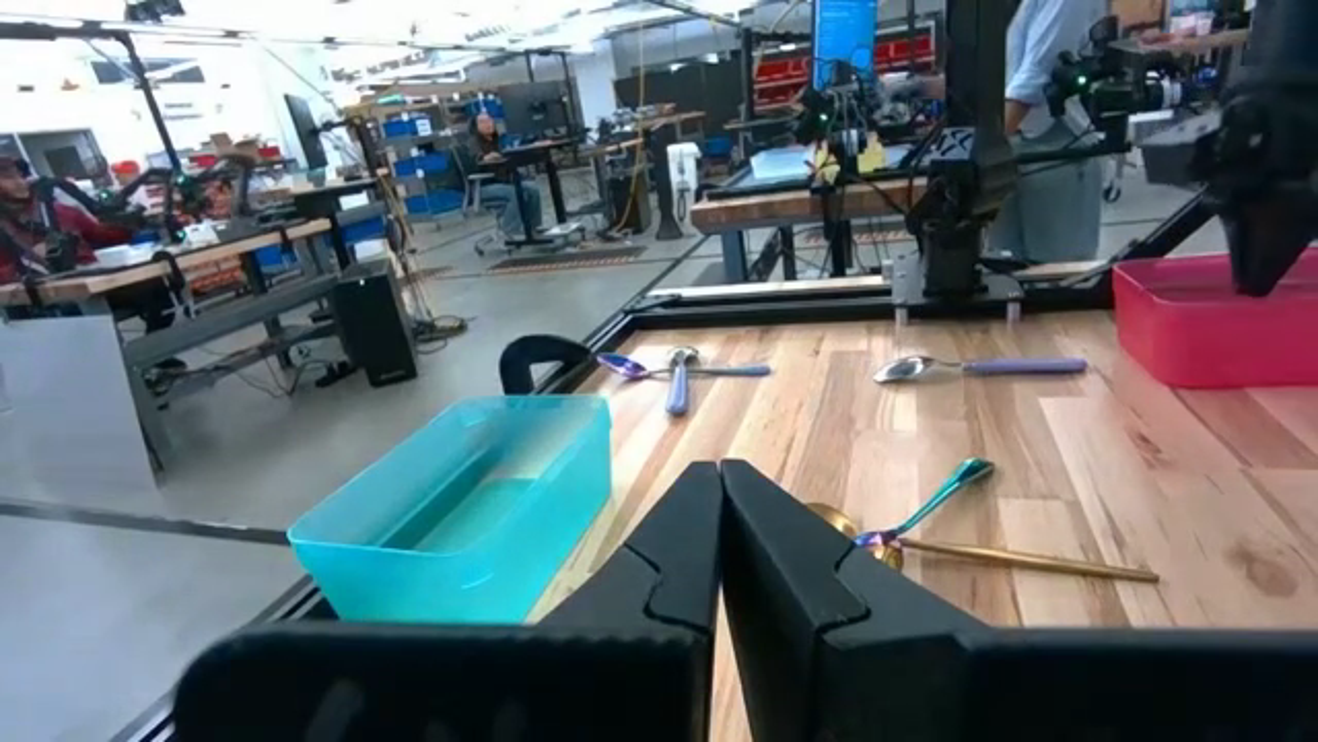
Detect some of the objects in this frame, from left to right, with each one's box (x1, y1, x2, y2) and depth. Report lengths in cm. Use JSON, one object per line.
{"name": "turquoise plastic bin", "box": [288, 396, 612, 622], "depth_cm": 47.2}
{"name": "black computer tower", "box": [332, 260, 418, 387], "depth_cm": 354.7}
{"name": "blue storage bin", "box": [428, 190, 463, 214], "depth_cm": 552.9}
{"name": "spoon with purple handle", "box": [595, 352, 770, 381], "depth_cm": 68.3}
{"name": "black computer tower", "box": [608, 169, 651, 235], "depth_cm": 557.9}
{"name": "blue handled utensil", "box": [665, 346, 698, 416], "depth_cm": 59.1}
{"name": "blue handled utensil", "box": [855, 458, 995, 546], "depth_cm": 42.3}
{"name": "spoon with purple handle", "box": [873, 357, 1087, 383], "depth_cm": 58.1}
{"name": "pink plastic bin", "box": [1114, 247, 1318, 387], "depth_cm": 46.0}

